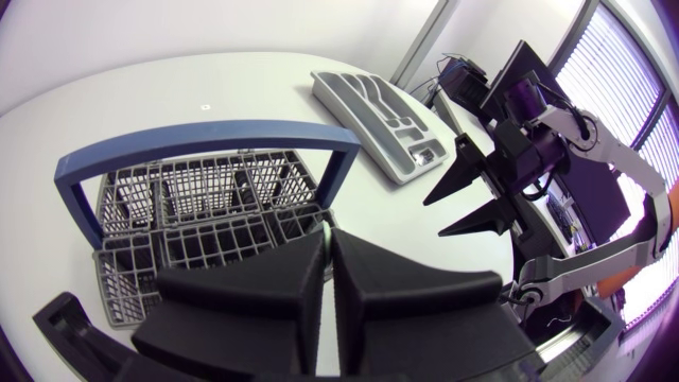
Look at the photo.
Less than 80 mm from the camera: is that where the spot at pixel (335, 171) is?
nope
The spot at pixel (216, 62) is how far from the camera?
about 563 mm
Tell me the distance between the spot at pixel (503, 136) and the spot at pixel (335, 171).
about 173 mm
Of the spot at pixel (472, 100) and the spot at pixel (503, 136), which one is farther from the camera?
the spot at pixel (472, 100)
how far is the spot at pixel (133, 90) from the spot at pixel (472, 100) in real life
about 1519 mm
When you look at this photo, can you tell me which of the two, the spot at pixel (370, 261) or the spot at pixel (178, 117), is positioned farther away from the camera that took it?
the spot at pixel (178, 117)
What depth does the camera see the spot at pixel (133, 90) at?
about 379 mm
